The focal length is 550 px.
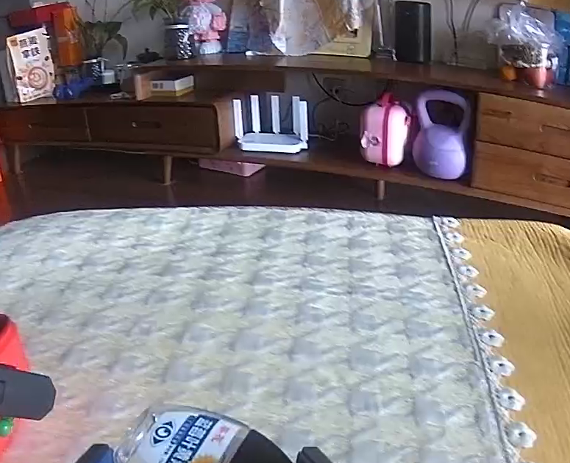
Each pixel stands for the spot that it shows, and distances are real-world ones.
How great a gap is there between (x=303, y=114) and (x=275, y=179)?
1.002 ft

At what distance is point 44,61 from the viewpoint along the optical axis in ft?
7.21

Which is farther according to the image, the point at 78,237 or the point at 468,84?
the point at 468,84

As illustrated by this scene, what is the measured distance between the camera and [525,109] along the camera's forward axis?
4.712 ft

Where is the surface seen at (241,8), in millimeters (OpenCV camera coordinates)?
(-138, -847, 1949)

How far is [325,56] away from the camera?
1.82 meters

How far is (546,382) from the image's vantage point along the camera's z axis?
361 mm

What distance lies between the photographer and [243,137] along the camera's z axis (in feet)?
6.38

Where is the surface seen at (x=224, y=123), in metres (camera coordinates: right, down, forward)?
(-0.201, -0.379, 1.877)

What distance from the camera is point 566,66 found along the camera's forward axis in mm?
1588

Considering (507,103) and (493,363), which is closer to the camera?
(493,363)

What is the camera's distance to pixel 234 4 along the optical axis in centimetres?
196.2

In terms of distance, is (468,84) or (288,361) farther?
(468,84)

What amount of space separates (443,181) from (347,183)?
454 mm

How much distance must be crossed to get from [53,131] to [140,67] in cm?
53.0

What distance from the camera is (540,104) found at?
1.41 m

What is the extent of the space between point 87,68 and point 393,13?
1.29m

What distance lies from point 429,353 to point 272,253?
19.6 cm

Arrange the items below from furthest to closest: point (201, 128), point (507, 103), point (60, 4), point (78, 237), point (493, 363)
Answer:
point (60, 4) > point (201, 128) > point (507, 103) > point (78, 237) > point (493, 363)

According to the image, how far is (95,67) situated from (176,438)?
7.653 feet

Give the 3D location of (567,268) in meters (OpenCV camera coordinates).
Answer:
(0.292, 0.026, 0.512)

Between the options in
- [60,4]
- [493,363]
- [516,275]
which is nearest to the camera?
[493,363]

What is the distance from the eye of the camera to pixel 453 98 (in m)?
1.56
